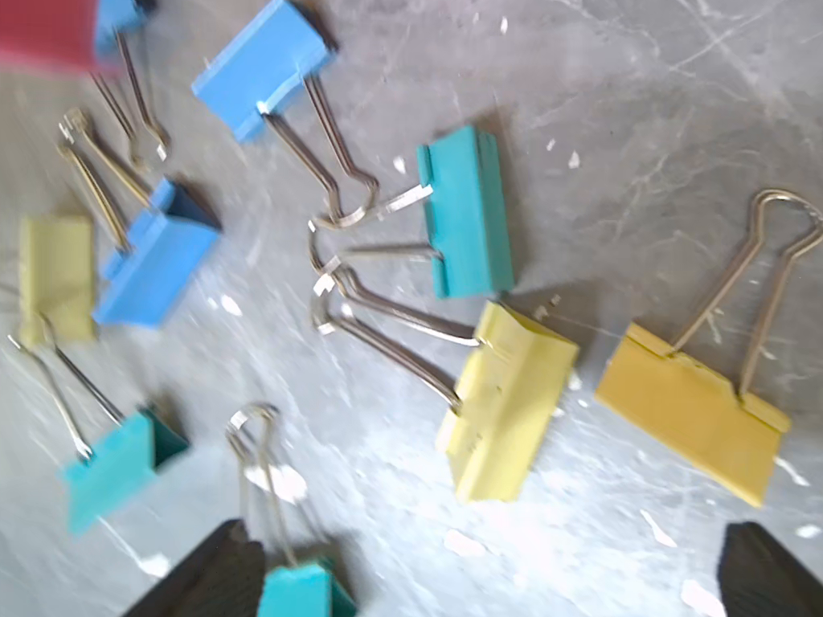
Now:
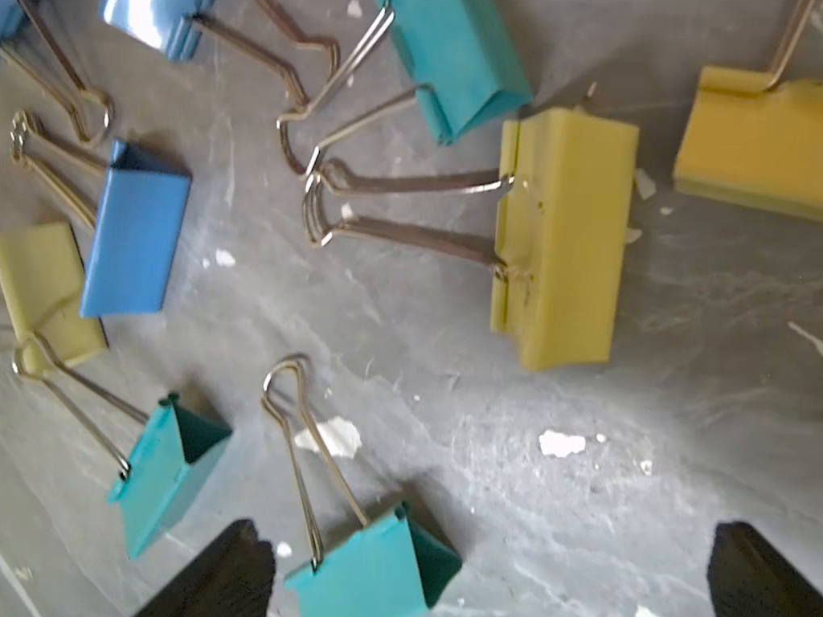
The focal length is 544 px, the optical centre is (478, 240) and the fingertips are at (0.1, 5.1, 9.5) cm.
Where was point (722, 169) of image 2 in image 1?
[624, 399]
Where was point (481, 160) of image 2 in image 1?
[463, 316]
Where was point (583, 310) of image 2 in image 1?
[509, 464]
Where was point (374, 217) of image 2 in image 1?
[368, 324]
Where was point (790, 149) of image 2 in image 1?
[670, 401]
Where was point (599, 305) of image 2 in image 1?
[520, 460]
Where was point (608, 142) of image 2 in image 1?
[557, 353]
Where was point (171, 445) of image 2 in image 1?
[140, 448]
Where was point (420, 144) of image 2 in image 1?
[421, 284]
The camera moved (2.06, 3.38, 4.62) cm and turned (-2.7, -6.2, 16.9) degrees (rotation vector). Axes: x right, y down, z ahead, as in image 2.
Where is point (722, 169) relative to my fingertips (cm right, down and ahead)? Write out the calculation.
Same point in image 1: (624, 399)
Lens distortion: small, but non-square pixels can throw off triangulation
Depth ≈ 10.9 cm
Right of the camera = (x − centre x) × depth / focal length = (722 − 478) × 10.9 / 544 = 4.9 cm
Down from the camera = (y − centre y) × depth / focal length = (169 − 240) × 10.9 / 544 = -1.4 cm
Offset = (right, down, depth) − fingertips = (4.9, -1.4, 10.9) − (0.1, 5.1, 9.5) = (4.8, -6.5, 1.4) cm
If I closed now, would that point be between the fingertips? no
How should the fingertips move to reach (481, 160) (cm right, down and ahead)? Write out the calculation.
Same point in image 1: (463, 316)
Lens distortion: small, but non-square pixels can throw off triangulation
Depth ≈ 14.7 cm
Right of the camera ≈ 0.1 cm
Down from the camera ≈ -2.0 cm
Offset = (right, down, depth) − fingertips = (0.1, -2.0, 14.7) − (0.1, 5.1, 9.5) = (0.0, -7.1, 5.2) cm
If I closed now, would that point be between the fingertips? no
